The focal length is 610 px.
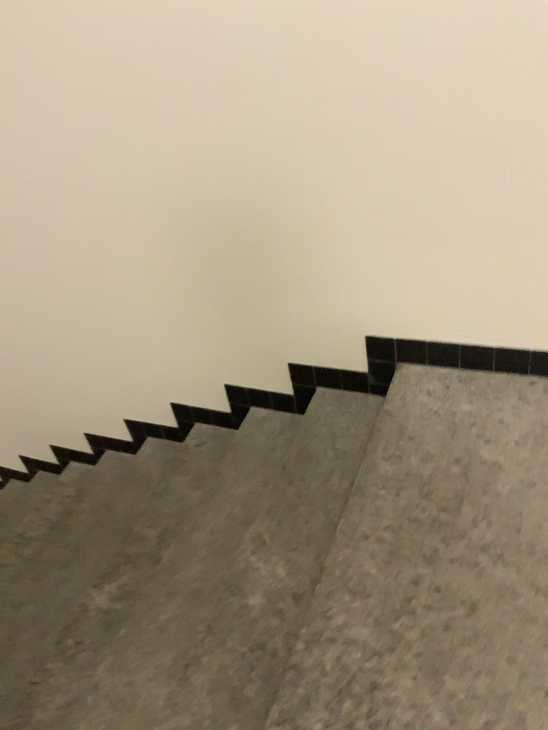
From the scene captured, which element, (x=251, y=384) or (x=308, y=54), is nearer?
(x=308, y=54)

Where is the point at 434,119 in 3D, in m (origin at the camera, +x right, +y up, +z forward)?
(0.39, 0.58, 1.48)

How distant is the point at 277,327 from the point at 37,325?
3.77ft

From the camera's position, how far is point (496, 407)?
175 centimetres

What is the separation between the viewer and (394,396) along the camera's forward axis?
1862mm

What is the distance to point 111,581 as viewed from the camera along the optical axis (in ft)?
6.86

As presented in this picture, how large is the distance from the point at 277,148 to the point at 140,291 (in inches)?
32.6

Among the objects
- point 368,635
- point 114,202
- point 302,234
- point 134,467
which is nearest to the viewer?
point 368,635

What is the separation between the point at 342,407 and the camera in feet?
6.68

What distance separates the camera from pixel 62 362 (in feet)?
8.96

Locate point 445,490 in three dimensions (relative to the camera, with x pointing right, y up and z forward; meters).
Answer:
(0.44, -0.34, 1.56)

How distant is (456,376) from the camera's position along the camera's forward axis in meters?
1.88

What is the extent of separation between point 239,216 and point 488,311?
79 centimetres

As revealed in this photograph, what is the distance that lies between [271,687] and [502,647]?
20.7 inches

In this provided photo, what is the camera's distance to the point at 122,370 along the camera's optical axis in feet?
8.55

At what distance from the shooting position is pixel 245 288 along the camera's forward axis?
206 cm

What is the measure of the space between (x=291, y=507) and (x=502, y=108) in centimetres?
120

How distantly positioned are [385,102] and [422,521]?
3.39ft

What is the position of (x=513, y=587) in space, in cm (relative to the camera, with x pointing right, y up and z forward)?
(52, -50, 133)

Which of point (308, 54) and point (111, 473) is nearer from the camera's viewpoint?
point (308, 54)

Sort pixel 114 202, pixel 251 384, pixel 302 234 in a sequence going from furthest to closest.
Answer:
pixel 251 384 > pixel 114 202 > pixel 302 234

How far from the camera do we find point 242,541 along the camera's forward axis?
5.88ft

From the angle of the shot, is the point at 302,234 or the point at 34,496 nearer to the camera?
the point at 302,234
